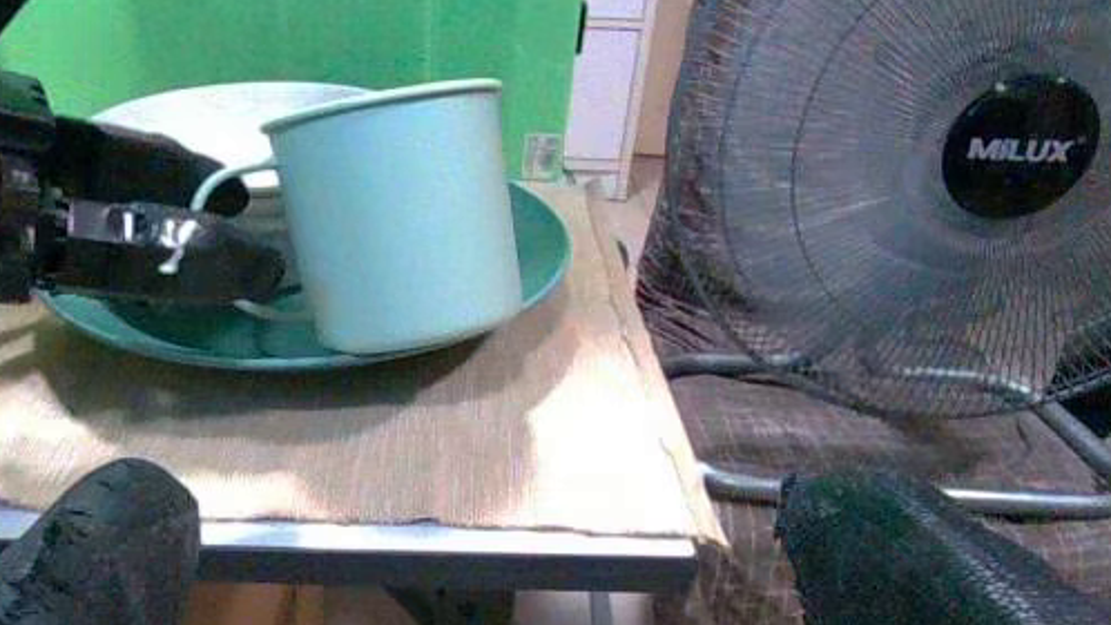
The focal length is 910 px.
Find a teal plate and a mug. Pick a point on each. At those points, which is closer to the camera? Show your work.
Teal plate: pixel (114, 324), depth ≈ 33.6 cm
Mug: pixel (393, 175), depth ≈ 27.4 cm
Compare the depths: 27.4 < 33.6
Answer: mug
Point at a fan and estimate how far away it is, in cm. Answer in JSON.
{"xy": [909, 126], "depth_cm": 60.4}
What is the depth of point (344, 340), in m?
0.294
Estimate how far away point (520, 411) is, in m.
0.337
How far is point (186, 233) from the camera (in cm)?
25.1
